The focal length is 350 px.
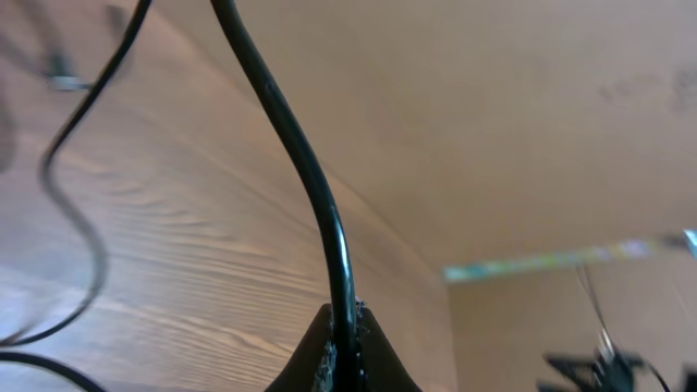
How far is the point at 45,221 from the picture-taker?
31.5 cm

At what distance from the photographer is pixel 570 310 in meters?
1.056

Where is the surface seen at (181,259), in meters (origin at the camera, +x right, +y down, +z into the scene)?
(-0.200, 0.075, 0.419)

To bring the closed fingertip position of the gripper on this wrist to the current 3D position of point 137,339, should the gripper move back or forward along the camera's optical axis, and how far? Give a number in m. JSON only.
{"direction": "forward", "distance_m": 0.260}

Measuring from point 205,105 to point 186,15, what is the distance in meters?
0.125

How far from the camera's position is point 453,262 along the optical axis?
121.4 centimetres

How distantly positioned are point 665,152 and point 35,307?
39.76 inches

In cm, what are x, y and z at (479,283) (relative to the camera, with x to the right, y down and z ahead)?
(45.6, 30.4, 123.8)

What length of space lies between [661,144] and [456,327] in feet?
2.610

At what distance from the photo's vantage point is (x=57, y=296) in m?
0.308

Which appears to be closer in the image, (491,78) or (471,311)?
(491,78)

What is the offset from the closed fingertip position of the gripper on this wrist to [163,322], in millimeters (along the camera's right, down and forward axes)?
(-201, 103, 286)

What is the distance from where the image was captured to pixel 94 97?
0.379 metres

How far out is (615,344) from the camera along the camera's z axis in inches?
37.92

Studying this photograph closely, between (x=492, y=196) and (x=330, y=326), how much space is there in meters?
0.860

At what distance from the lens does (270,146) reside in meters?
0.617

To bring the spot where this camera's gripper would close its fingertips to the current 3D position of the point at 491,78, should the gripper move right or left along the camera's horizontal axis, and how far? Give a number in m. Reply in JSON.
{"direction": "right", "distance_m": 0.232}

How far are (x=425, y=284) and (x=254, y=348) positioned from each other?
0.714 metres

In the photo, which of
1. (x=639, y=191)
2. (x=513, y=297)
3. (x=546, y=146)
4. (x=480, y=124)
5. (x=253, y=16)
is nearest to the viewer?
(x=253, y=16)

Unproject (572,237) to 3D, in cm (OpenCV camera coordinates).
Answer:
(65.4, 12.1, 103.2)

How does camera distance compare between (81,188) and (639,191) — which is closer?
(81,188)

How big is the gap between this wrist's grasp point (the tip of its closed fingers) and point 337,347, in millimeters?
20

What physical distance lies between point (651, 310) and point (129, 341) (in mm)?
1226

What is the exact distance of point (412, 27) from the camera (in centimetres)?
50.3

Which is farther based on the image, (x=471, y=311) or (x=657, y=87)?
(x=471, y=311)

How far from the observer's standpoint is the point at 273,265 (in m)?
0.551

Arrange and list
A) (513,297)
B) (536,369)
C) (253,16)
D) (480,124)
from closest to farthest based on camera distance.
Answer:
(253,16), (480,124), (536,369), (513,297)
